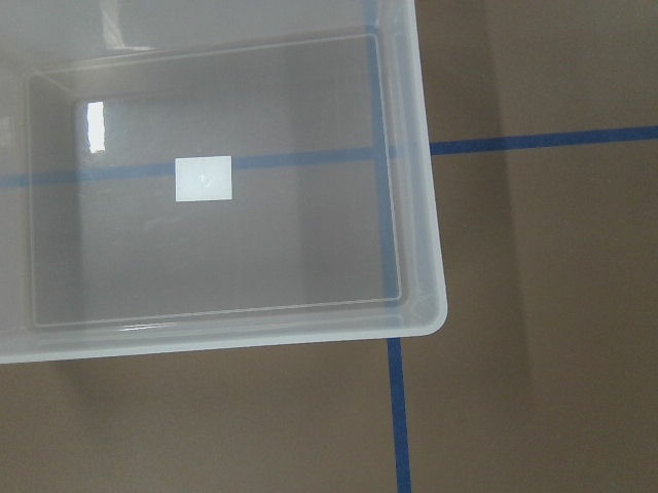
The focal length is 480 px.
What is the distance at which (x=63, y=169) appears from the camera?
0.38 metres

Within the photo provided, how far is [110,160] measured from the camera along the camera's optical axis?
0.38m

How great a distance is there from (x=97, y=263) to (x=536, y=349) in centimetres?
34.1

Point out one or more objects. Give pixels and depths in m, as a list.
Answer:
- white label [204,179]: 0.375 m

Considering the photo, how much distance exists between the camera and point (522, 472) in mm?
345

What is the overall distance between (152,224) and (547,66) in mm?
327

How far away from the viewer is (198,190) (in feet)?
1.23

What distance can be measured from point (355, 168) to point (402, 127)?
0.154ft

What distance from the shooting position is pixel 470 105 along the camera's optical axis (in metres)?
0.36

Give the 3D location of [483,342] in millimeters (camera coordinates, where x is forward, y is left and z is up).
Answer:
(353, -114, -69)

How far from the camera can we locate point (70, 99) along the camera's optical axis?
38.7 cm

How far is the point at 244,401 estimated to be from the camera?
14.23 inches

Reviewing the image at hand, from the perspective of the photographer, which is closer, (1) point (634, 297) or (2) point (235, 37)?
(1) point (634, 297)

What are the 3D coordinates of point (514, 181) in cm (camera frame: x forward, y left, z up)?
(35.9, -13.9, 5.1)

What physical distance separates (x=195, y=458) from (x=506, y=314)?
10.10 inches

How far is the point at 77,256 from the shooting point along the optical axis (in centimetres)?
37.8
